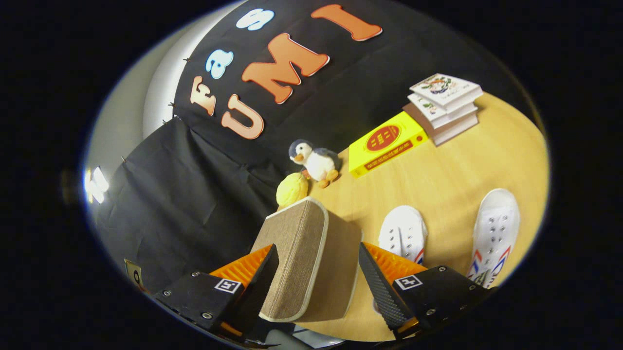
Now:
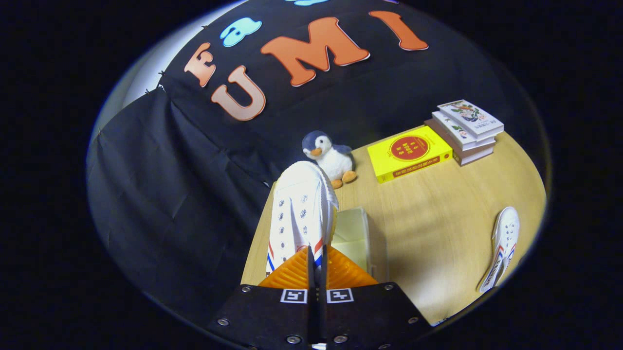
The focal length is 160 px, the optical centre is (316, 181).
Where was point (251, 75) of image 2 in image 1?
[244, 101]
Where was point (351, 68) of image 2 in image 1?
[319, 75]
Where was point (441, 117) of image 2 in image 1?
[414, 99]
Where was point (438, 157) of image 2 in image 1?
[409, 142]
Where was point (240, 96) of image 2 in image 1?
[242, 119]
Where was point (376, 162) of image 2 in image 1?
[351, 158]
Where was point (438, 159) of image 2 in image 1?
[410, 143]
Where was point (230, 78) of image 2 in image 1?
[230, 106]
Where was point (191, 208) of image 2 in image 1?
[219, 216]
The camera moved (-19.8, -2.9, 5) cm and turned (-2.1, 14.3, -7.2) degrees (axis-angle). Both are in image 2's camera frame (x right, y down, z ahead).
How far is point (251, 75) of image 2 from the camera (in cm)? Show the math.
Match in image 1: (244, 101)
Lens distortion: too large to triangulate
Depth by eye ≈ 56.1 cm
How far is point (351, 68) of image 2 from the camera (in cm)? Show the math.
Match in image 1: (319, 75)
Lens distortion: too large to triangulate
Depth by eye ≈ 48.6 cm
